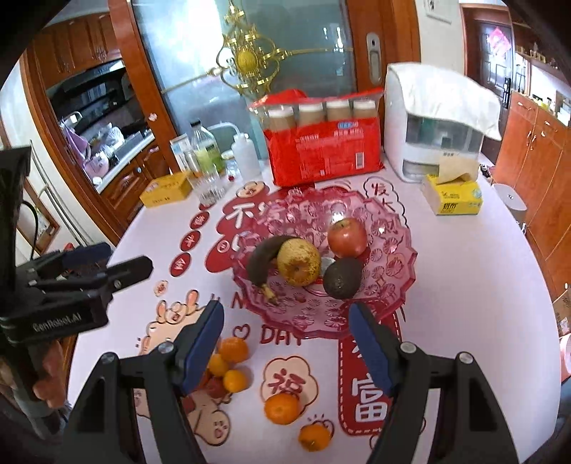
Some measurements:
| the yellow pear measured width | 6.5 cm. |
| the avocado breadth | 5.5 cm. |
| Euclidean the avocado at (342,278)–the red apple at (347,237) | 7.2 cm. |
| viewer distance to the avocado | 29.2 cm. |
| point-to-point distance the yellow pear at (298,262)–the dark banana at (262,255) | 5.7 cm. |
